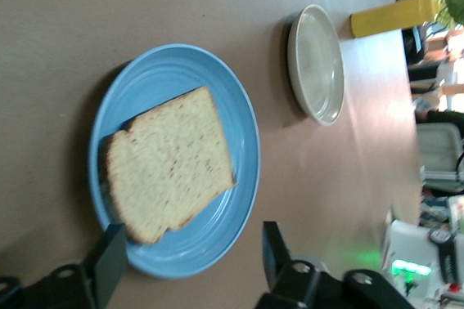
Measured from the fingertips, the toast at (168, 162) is 107 millimetres away.
